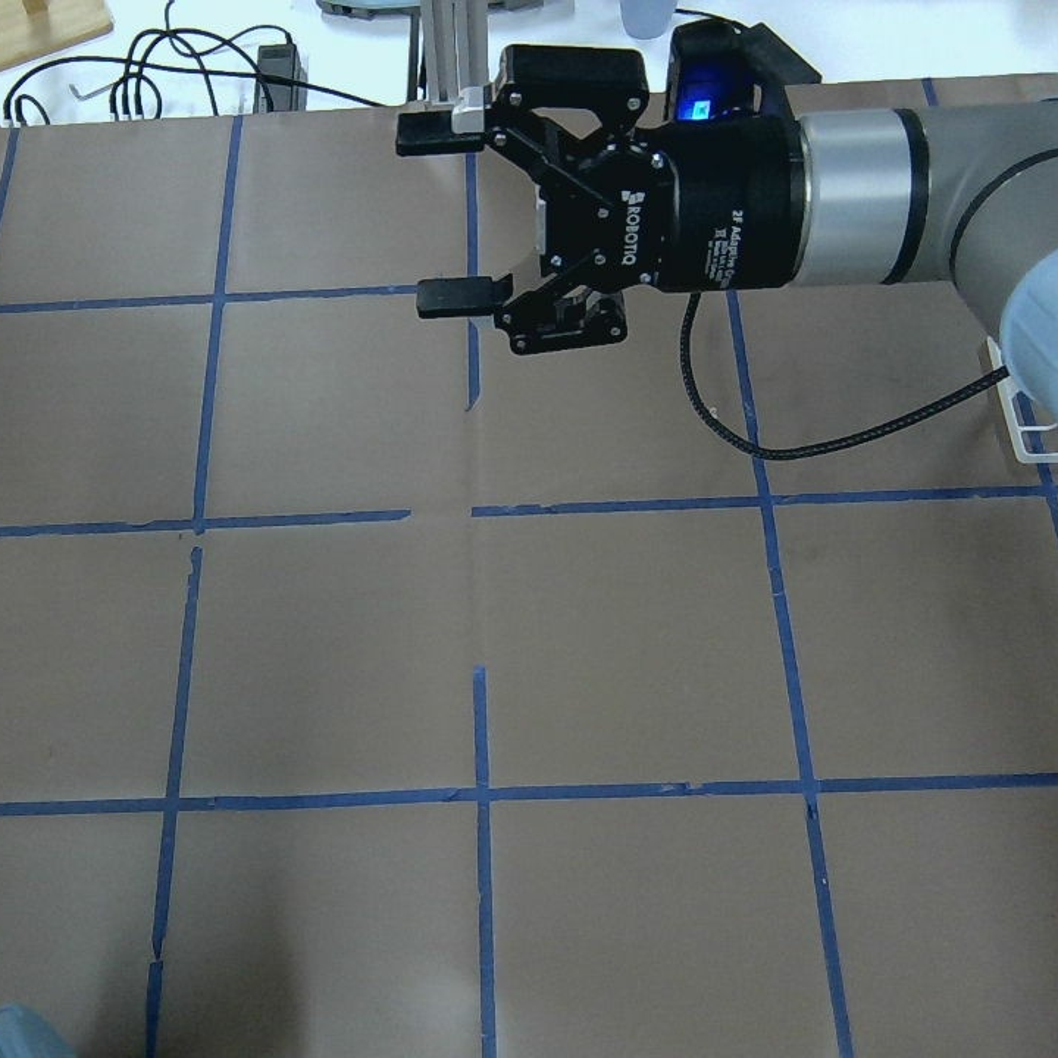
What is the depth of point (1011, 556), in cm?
83.9
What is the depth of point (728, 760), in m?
0.79
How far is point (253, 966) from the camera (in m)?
0.74
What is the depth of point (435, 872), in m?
0.77
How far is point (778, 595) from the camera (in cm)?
83.8
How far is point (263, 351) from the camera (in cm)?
96.4
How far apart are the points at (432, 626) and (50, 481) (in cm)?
37.3
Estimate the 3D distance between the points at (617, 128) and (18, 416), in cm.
70.3
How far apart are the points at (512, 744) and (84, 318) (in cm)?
58.0
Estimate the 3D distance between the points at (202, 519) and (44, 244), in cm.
36.4
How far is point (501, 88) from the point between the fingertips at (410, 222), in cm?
8.5
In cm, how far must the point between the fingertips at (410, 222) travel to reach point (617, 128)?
10.4
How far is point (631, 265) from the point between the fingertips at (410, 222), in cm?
10.5
